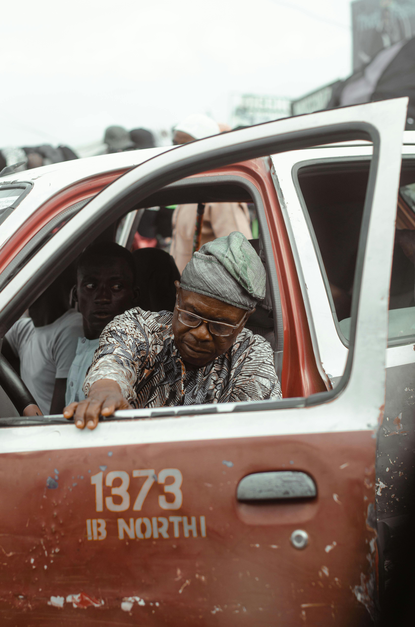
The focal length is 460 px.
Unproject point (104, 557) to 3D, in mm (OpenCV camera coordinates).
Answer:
(-239, 567, 1070)

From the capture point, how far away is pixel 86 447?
43.1 inches

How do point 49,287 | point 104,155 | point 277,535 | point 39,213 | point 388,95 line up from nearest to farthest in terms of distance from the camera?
1. point 277,535
2. point 39,213
3. point 104,155
4. point 49,287
5. point 388,95

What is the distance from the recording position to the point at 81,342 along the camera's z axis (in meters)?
2.33

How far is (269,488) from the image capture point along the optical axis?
1022 millimetres

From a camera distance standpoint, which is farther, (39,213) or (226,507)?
(39,213)

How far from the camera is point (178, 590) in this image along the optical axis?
105 cm

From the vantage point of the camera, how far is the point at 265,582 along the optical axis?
3.34 feet

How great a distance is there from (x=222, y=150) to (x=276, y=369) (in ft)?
3.13

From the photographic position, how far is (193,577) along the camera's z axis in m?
1.05

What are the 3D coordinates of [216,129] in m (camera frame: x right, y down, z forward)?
(0.06, -1.38, 3.46)

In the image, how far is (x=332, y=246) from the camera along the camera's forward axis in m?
2.31

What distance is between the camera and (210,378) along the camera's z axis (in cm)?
175

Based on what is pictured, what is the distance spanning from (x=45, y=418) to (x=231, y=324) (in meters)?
0.71

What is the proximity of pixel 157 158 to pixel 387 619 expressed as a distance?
129 centimetres

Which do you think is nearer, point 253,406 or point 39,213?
point 253,406

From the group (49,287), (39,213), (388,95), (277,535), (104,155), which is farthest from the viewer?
(388,95)

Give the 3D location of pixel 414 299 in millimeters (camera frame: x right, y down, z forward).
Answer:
(940, -62, 2096)

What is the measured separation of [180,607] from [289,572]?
268mm

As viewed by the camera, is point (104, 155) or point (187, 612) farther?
point (104, 155)

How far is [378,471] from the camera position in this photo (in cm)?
161

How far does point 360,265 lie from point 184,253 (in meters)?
2.39

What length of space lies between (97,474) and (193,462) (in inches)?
8.9
